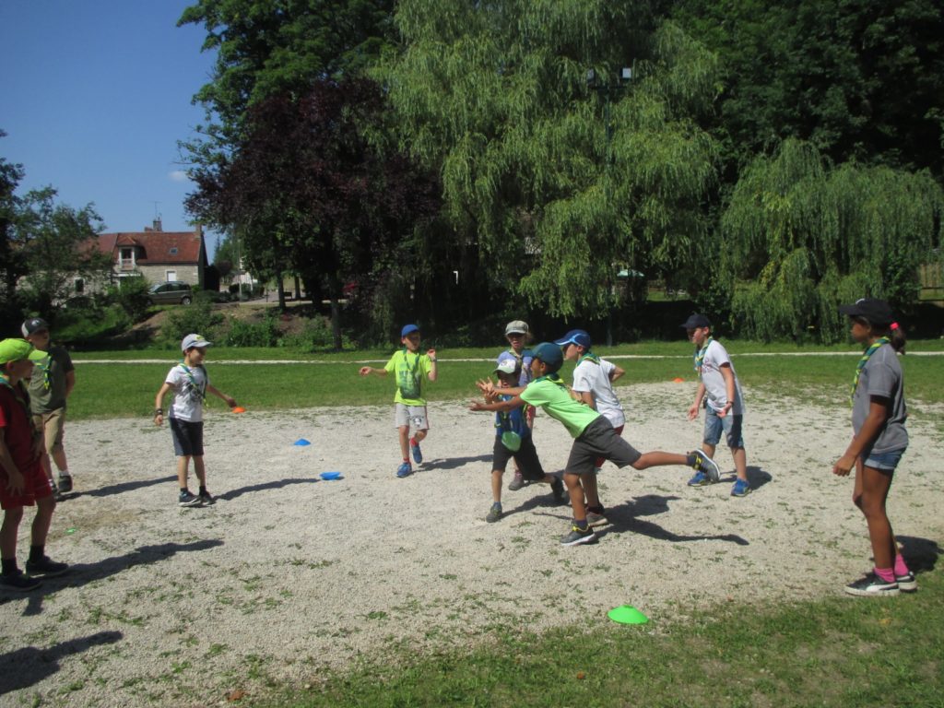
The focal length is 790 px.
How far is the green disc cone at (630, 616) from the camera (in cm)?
542.6
